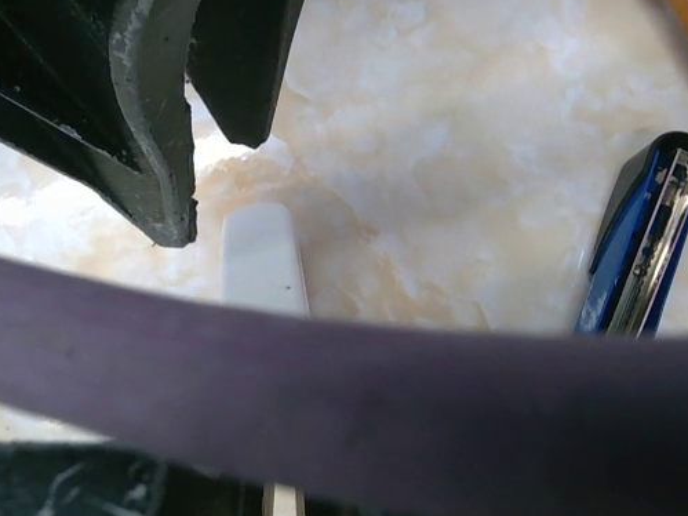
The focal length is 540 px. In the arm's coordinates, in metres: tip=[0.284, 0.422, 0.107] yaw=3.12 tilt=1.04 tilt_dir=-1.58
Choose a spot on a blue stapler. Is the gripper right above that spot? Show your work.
Blue stapler: at (663, 182)
Where the gripper would land: (293, 350)
Gap right in the picture ≈ 0.152 m
Gap up in the picture ≈ 0.067 m
Picture right, in the arm's axes = (cos(yaw), sin(yaw)) = (cos(3.12), sin(3.12)) = (-1.000, 0.022)
Picture up, in the arm's axes = (-sin(yaw), cos(yaw)) = (-0.022, -1.000)
Move = gap right × picture right + gap up × picture up = 0.152 × (-1.000, 0.022) + 0.067 × (-0.022, -1.000) = (-0.153, -0.064) m
Target = tip + move = (0.284, 0.422) + (-0.153, -0.064) = (0.131, 0.358) m
Distance to move = √((-0.153)² + (-0.064)²) = 0.166 m
Lined up (within 0.02 m)? 0.166 ≥ 0.02, so no
